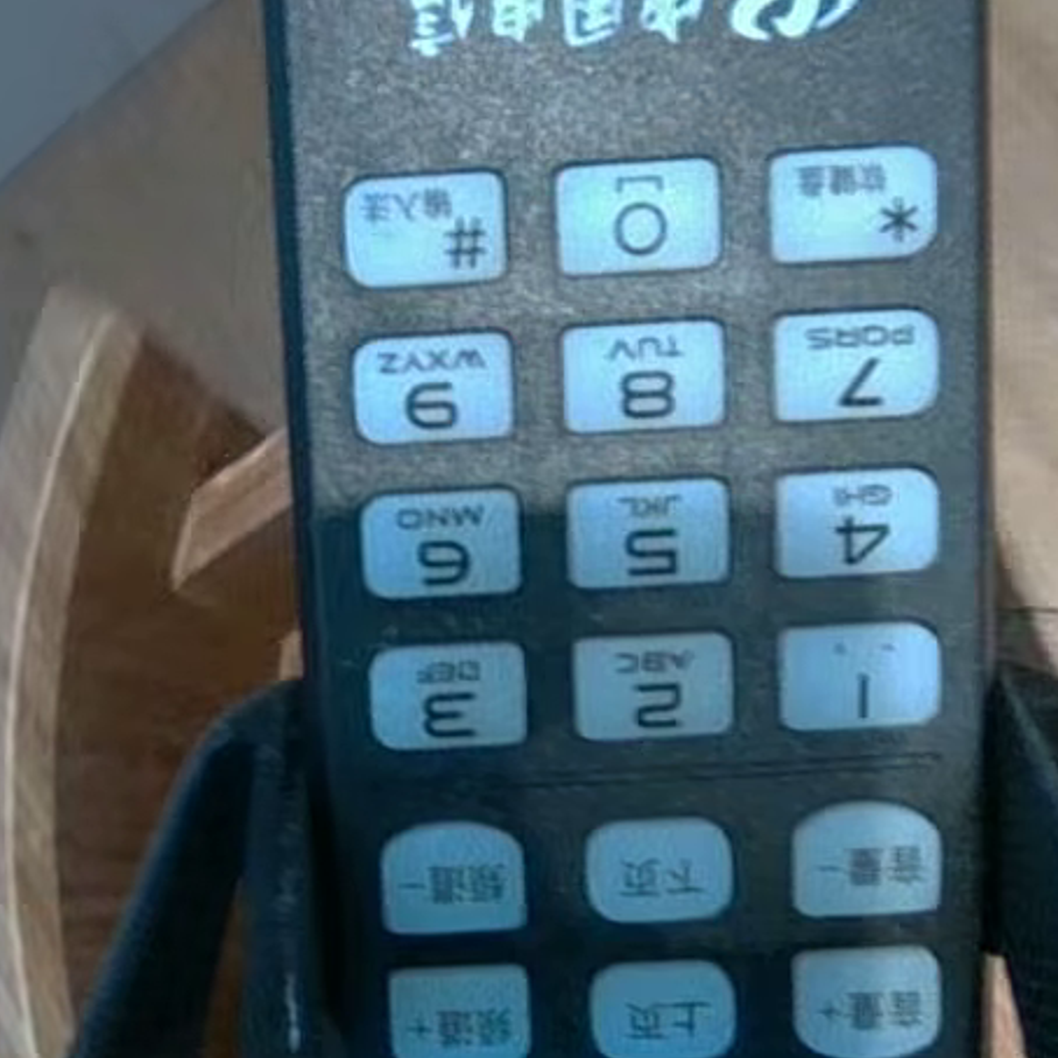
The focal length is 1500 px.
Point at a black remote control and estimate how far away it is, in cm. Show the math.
Pixel: (630, 73)
Edges: (310, 701), (982, 695)
Apparent size = sqrt((982 - 310)**2 + (701 - 695)**2) = 672 px
Real size ~ 4.6 cm
Distance = focal length * real size / apparent size = 1500 * 4.6 / 672 = 10.3 cm
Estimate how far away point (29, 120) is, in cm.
84.2
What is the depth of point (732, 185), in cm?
9.6
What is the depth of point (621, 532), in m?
0.101
